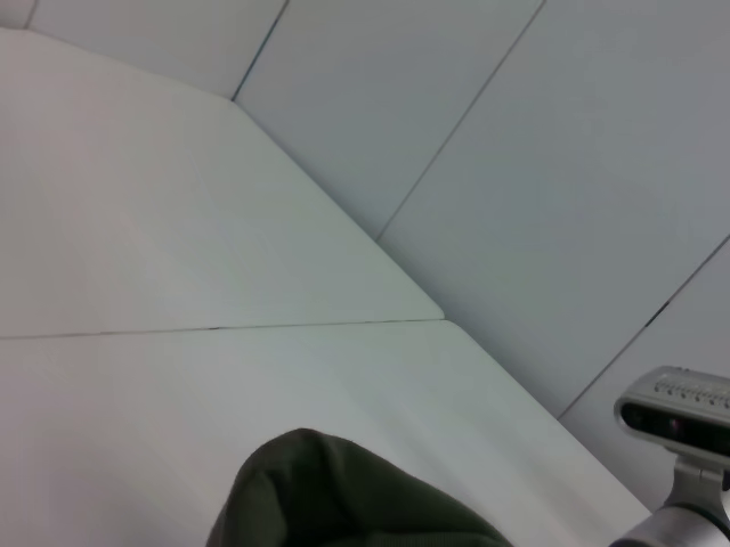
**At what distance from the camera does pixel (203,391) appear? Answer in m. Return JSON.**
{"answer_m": 0.539}

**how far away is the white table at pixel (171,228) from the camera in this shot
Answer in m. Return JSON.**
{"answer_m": 0.730}

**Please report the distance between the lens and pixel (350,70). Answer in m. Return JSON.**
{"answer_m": 1.152}

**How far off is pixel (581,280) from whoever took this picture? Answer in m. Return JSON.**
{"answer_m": 0.963}

